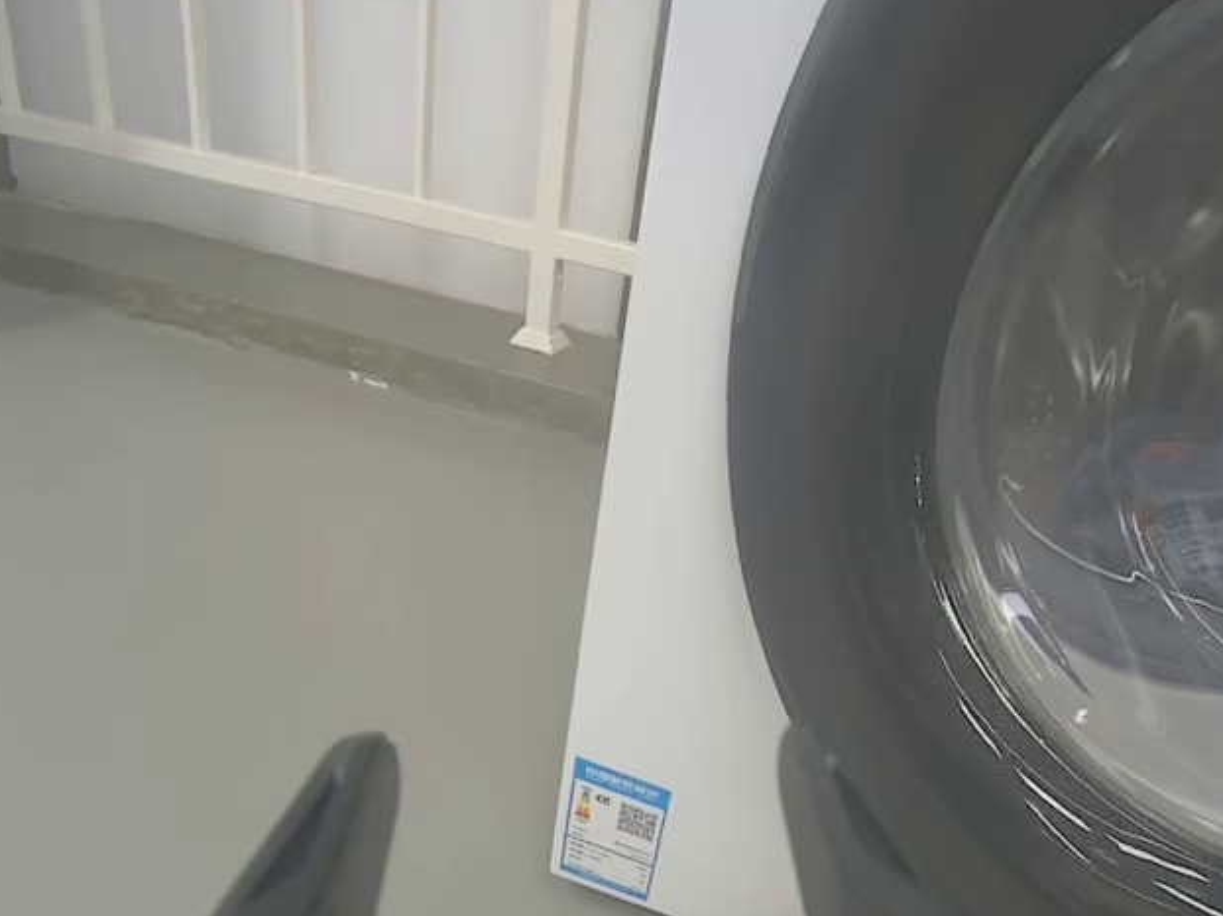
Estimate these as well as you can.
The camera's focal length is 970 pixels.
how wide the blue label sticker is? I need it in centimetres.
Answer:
around 6.3 cm
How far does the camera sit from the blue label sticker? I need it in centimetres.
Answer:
around 62.1 cm
